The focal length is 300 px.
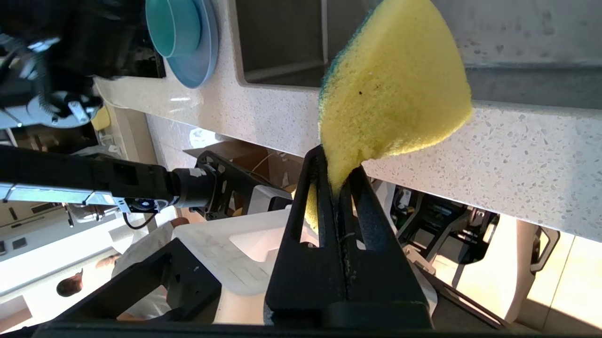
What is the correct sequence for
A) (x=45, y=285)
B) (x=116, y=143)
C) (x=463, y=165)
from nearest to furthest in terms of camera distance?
(x=463, y=165)
(x=116, y=143)
(x=45, y=285)

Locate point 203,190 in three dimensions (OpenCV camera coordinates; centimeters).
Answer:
(-21.2, 4.8, 66.7)

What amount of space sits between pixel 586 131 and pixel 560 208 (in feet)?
0.23

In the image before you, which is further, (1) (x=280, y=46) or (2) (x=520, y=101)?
(1) (x=280, y=46)

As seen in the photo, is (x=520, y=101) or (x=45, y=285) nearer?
(x=520, y=101)

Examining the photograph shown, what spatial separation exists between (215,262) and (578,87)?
41.0cm

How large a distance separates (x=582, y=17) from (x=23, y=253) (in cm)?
398.5

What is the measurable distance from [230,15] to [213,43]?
0.201 ft

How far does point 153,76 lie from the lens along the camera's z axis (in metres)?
0.79

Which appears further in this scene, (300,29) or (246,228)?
(300,29)

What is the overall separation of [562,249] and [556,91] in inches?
42.61

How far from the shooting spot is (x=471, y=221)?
3.399ft

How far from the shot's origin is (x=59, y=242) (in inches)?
118.94

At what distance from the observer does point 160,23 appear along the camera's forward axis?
0.62 metres

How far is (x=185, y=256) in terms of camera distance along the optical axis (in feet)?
1.07

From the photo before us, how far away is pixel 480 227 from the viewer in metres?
1.03

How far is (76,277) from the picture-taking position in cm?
323.9

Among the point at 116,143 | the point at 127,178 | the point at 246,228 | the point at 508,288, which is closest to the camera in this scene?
the point at 246,228

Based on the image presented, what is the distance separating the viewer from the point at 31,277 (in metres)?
2.98

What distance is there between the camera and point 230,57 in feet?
1.79

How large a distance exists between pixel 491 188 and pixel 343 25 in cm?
45.4

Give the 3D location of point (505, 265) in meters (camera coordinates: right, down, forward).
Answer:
(0.657, 0.309, 0.969)

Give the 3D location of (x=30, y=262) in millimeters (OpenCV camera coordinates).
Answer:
(-2594, 899, 2925)
